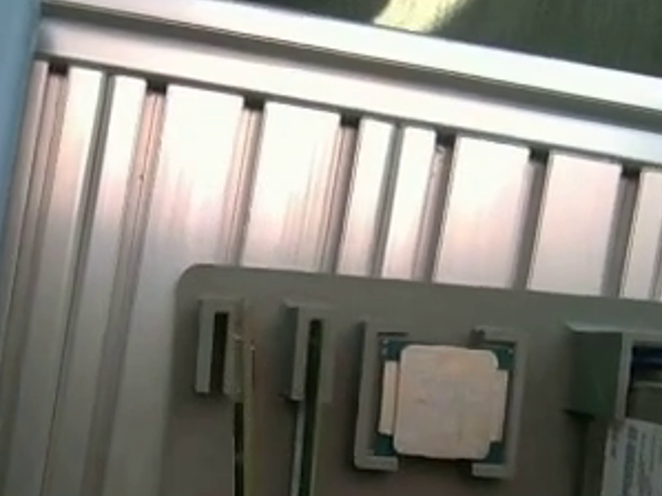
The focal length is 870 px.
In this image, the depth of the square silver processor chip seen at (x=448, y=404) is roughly 14 inches.
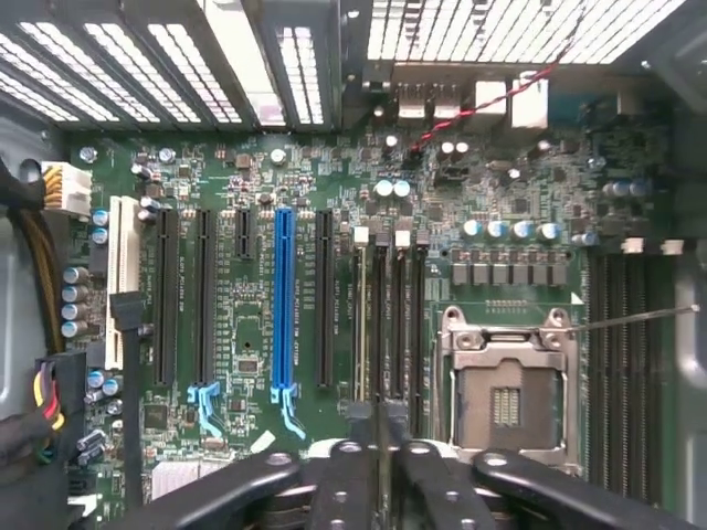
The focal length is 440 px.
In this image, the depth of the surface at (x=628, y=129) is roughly 9 inches.
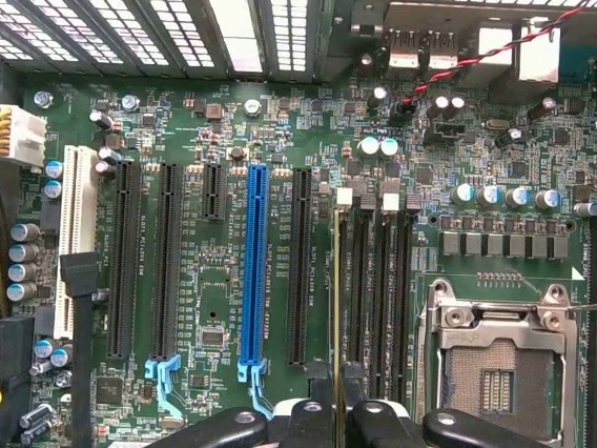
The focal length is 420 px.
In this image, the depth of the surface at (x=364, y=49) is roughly 8 inches.
